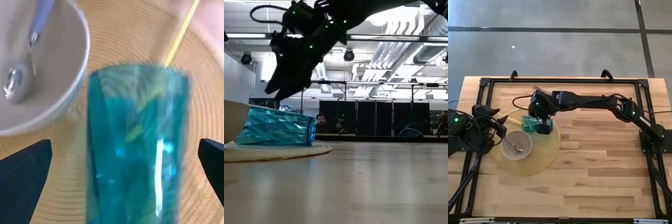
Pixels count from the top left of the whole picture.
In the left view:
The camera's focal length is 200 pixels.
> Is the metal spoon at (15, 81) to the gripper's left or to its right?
Left.
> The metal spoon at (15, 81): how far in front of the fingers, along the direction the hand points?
135mm.
